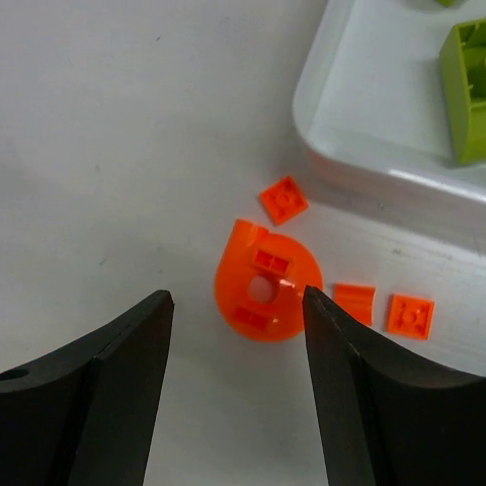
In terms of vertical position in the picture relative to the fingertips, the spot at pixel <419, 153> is further up.
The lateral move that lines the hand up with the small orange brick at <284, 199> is 2.0 centimetres to the right.
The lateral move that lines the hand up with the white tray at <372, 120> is 5.7 centimetres to the right.
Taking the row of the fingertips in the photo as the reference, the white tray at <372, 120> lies above it.
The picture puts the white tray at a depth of 16.8 centimetres.
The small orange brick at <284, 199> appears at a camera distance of 17.3 centimetres.
